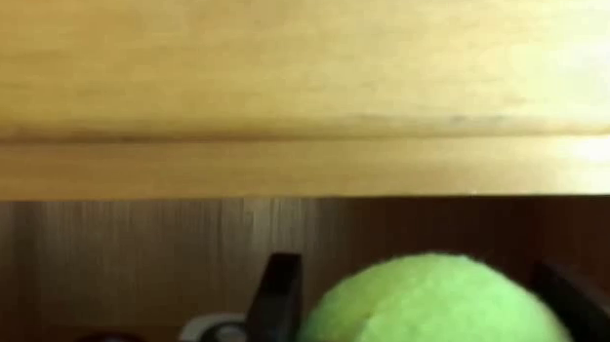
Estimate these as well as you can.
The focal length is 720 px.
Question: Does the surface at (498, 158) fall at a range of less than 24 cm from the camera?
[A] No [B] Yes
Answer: B

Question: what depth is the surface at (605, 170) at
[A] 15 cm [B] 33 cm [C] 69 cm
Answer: A

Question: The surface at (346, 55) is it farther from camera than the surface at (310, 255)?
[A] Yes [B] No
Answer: B

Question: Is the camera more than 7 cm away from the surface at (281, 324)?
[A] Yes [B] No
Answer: A

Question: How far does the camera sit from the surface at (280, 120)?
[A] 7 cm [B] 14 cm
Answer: B

